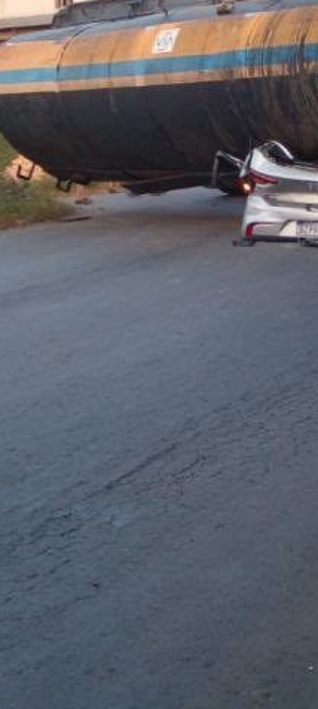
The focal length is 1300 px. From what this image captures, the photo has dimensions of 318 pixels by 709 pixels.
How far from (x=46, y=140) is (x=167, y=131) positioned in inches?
72.2

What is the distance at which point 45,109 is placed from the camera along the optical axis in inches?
513

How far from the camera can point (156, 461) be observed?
5086 mm

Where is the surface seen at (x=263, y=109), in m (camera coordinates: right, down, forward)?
(0.88, -2.06, 11.00)

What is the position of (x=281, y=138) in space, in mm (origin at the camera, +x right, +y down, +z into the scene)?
(1041, -1824, 11056)

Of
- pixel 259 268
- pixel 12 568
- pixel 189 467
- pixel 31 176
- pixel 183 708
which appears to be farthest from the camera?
pixel 31 176

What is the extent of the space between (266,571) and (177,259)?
20.7ft

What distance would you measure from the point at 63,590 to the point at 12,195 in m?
11.3

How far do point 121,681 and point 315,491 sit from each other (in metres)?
1.58

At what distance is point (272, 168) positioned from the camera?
35.0ft

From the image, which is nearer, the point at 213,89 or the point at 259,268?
the point at 259,268

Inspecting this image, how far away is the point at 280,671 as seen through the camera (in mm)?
3430

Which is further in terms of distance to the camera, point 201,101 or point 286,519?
point 201,101

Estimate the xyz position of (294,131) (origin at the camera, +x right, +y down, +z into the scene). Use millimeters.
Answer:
(1137, -1858, 10881)

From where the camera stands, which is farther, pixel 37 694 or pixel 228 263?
pixel 228 263

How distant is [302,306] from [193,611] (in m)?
4.40

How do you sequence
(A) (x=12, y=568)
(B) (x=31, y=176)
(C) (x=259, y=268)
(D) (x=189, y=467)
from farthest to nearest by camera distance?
(B) (x=31, y=176)
(C) (x=259, y=268)
(D) (x=189, y=467)
(A) (x=12, y=568)

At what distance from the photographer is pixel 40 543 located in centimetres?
430

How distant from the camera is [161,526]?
443cm

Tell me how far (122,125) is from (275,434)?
7.42 meters

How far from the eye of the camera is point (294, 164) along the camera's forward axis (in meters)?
10.8

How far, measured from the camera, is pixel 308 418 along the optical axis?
221 inches

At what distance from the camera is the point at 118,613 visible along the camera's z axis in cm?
377
